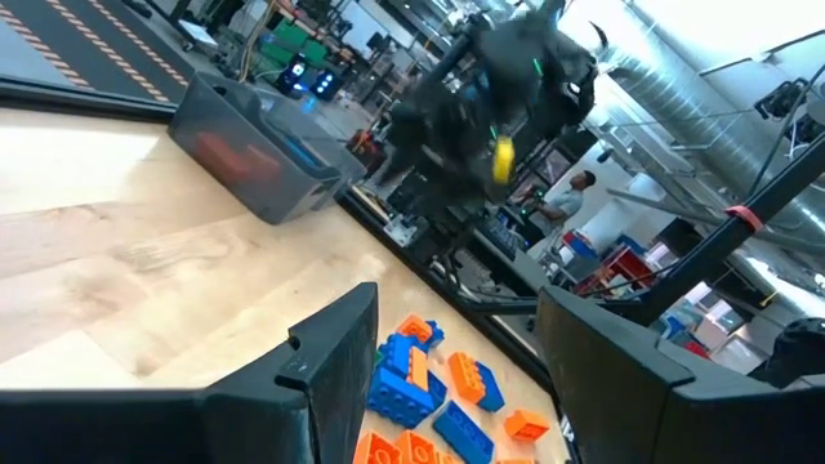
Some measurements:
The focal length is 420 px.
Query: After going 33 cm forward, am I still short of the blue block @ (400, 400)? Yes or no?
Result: no
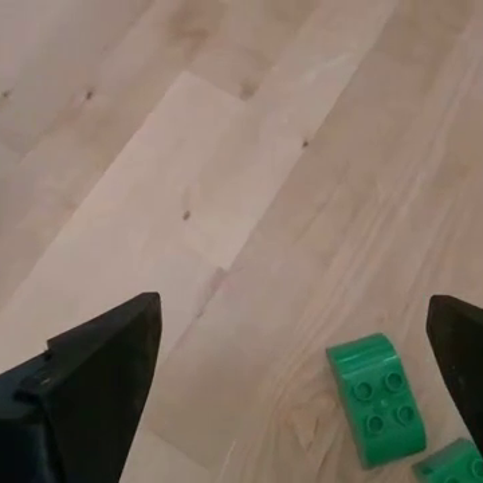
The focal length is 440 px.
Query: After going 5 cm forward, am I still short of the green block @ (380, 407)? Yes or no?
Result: yes
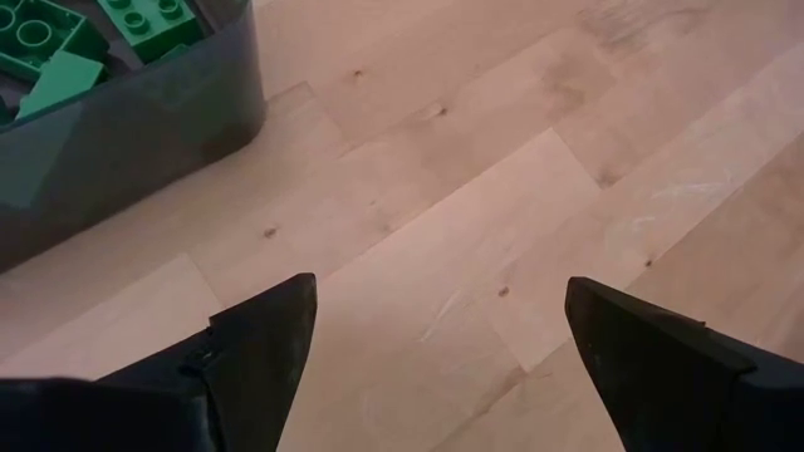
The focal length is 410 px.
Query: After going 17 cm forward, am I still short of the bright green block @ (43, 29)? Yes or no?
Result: no
